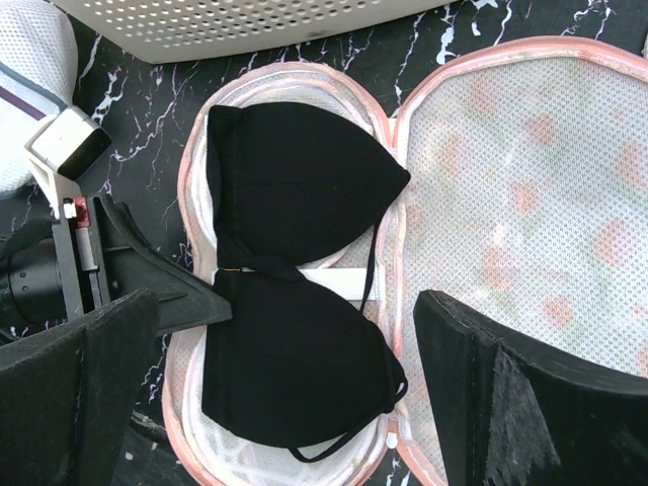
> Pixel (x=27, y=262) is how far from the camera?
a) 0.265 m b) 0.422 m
a)
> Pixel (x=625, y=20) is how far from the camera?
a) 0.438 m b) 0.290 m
b)
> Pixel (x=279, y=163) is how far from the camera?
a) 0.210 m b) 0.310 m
b)
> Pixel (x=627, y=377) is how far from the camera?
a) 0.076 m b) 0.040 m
a)
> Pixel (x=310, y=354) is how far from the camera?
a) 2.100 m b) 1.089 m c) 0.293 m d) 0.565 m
c)
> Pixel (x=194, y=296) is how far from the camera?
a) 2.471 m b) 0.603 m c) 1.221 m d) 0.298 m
d)
